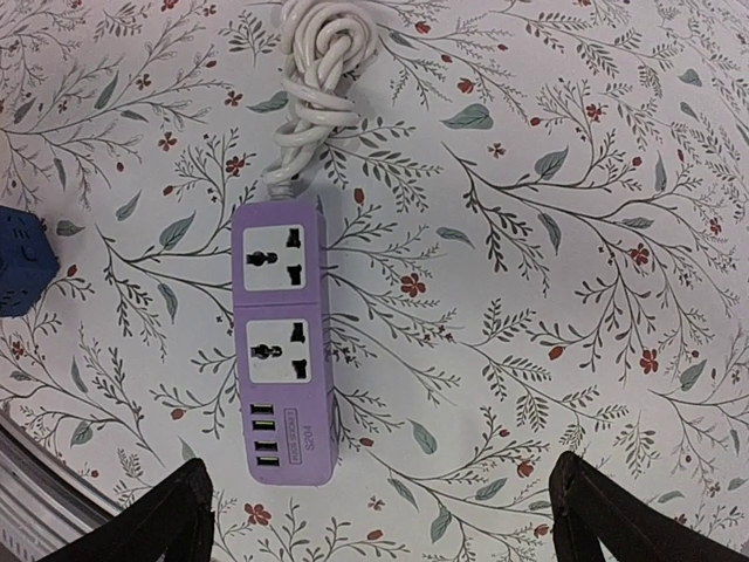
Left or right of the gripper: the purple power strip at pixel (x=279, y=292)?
left
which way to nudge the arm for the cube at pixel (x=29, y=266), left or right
left
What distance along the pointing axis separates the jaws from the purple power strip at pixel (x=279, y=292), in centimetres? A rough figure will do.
12 centimetres
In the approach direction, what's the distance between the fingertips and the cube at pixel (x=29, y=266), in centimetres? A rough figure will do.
13 centimetres
